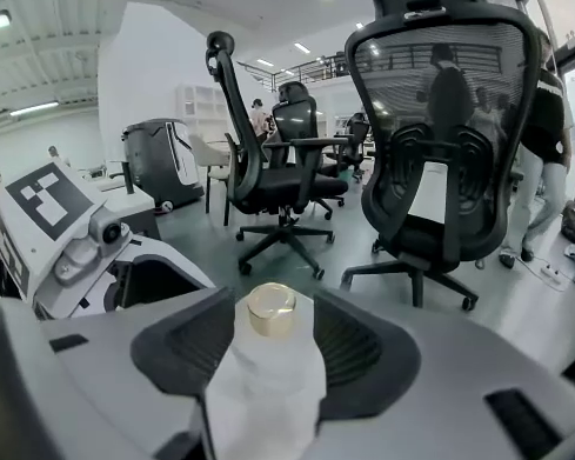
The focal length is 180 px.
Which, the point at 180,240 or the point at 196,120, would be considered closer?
the point at 180,240

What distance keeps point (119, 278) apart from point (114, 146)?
2.57 meters

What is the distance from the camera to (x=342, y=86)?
4.12 meters

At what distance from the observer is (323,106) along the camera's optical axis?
4.65 meters

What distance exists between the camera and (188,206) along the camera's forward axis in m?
1.86

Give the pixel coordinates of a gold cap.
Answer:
[272,308]

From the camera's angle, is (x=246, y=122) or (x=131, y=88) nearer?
(x=246, y=122)

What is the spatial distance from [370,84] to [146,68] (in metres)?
3.20

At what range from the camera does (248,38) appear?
340.1cm

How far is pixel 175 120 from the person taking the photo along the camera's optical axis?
5.058 feet

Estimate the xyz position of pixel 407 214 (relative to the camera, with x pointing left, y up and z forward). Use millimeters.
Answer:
(-346, 35, 470)

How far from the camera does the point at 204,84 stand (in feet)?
8.05

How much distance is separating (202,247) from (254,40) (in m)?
6.14

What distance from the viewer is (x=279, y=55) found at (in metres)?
3.95

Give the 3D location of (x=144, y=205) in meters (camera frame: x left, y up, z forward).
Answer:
(0.579, 0.085, 0.587)

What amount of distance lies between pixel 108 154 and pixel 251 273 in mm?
2247

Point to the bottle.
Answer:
(263, 399)

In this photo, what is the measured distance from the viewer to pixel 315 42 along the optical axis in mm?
3612

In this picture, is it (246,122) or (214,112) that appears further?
(214,112)
